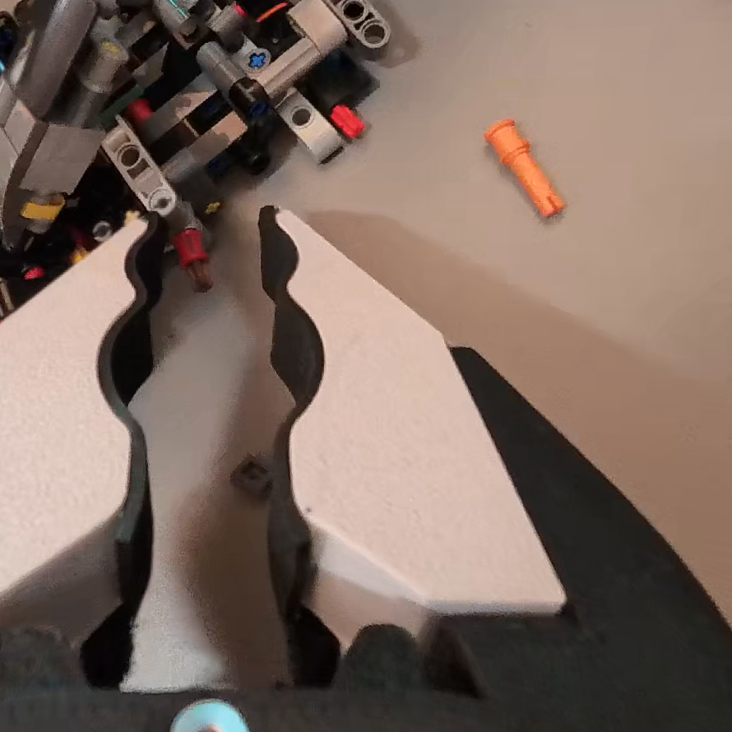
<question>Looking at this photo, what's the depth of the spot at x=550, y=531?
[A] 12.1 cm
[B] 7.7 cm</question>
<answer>[B] 7.7 cm</answer>
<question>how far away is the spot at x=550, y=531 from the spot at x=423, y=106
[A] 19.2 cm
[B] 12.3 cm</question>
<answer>[B] 12.3 cm</answer>
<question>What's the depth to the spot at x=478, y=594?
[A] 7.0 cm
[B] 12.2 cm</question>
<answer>[A] 7.0 cm</answer>
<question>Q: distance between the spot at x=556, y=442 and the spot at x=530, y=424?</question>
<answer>0.4 cm</answer>
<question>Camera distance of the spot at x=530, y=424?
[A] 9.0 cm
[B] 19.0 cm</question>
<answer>[A] 9.0 cm</answer>
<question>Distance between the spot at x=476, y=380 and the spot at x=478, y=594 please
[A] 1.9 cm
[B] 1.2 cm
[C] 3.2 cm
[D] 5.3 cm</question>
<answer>[C] 3.2 cm</answer>
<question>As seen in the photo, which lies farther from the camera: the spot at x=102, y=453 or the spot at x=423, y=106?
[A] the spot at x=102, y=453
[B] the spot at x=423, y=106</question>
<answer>[B] the spot at x=423, y=106</answer>
